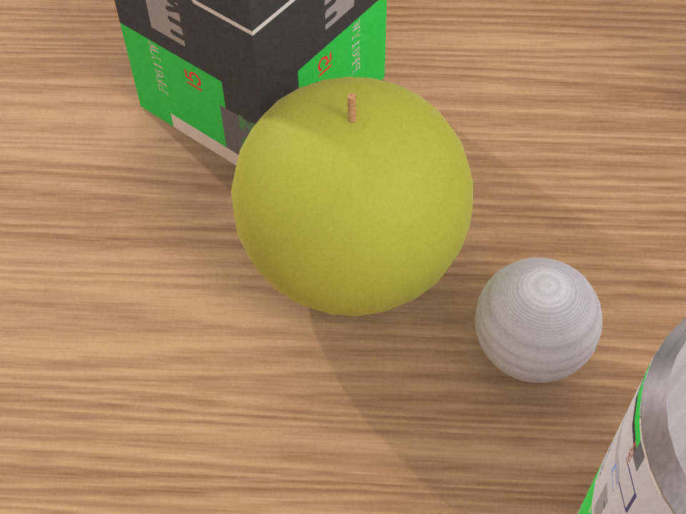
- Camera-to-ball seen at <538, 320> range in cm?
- It's roughly 30.0cm from the lens.
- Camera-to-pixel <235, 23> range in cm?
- It's roughly 31.8cm from the lens.
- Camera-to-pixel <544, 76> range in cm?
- It's roughly 41.0cm from the lens.
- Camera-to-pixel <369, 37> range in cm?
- It's roughly 38.1cm from the lens.
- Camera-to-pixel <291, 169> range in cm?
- It's roughly 29.5cm from the lens.
